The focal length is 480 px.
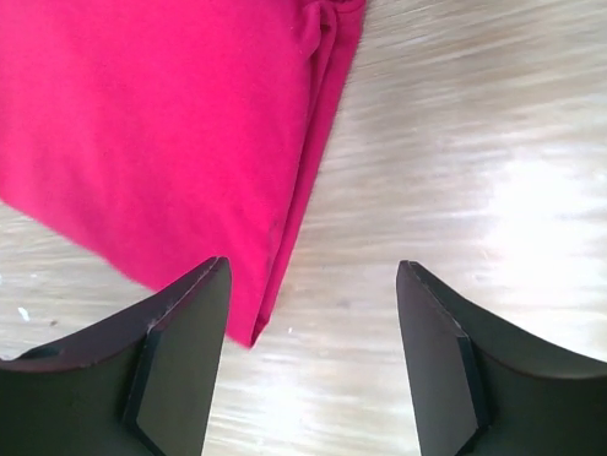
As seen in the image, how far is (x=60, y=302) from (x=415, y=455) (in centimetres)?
32.7

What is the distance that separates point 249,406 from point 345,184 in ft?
0.711

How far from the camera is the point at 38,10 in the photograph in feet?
0.835

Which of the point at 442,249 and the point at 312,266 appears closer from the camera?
the point at 442,249

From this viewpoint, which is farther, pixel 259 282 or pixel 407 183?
pixel 259 282

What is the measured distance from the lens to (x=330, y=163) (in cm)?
23.9

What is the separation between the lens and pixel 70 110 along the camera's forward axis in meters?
0.280

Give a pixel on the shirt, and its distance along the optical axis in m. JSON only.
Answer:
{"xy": [145, 101], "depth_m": 0.251}

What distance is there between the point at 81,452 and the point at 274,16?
173 mm

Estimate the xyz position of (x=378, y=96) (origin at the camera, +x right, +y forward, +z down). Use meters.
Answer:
(0.033, 0.211, -0.059)

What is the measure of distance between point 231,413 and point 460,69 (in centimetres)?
31.7

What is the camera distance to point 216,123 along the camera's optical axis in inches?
9.27

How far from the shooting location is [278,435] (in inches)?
14.73

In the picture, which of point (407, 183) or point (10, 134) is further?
point (10, 134)

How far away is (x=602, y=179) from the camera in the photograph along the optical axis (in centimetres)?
18.4

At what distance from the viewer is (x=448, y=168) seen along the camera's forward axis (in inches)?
8.32

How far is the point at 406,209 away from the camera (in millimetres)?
231

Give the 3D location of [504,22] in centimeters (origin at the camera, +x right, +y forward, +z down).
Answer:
(7.6, 17.4, -7.7)
